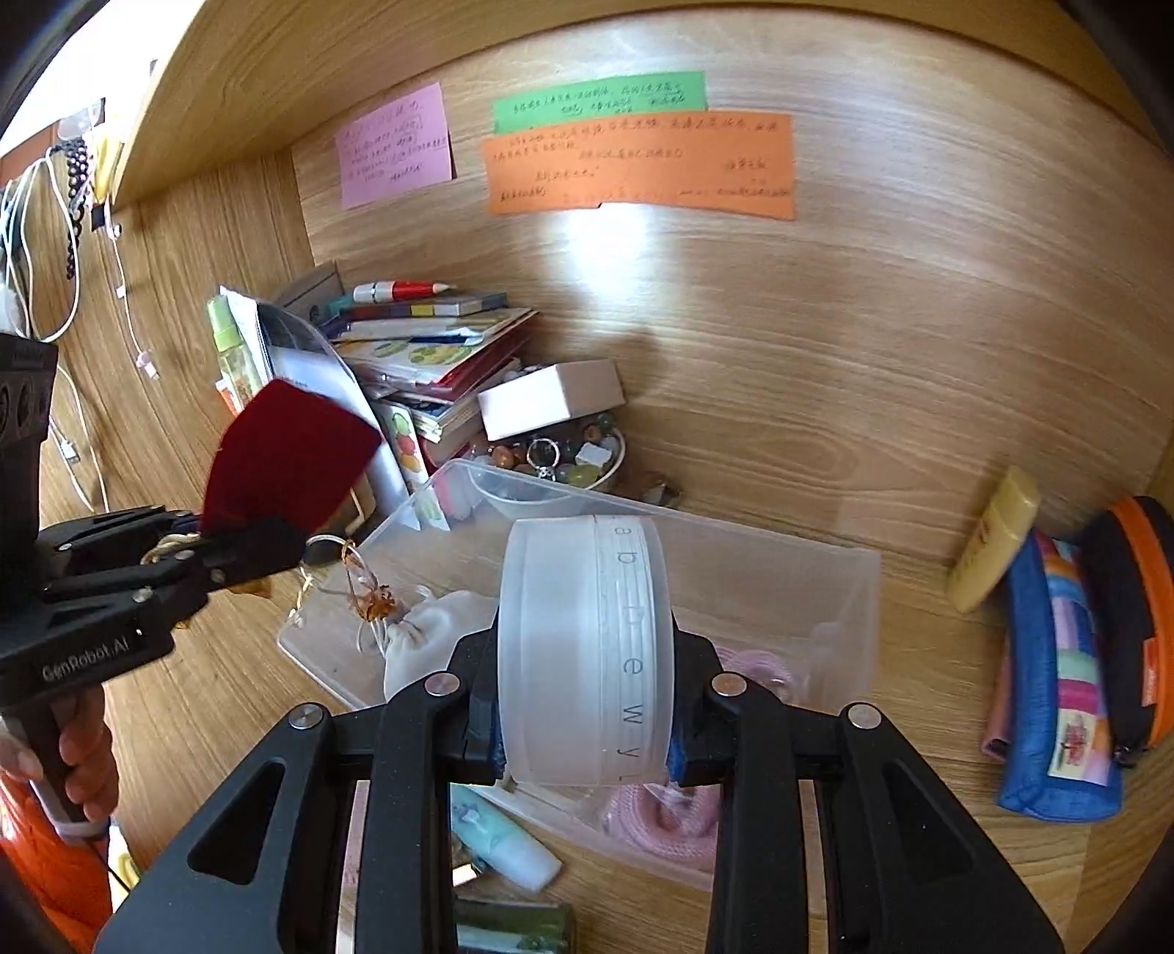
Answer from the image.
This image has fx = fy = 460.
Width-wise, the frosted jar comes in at 3.1 centimeters.
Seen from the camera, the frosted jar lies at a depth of 7.4 centimeters.
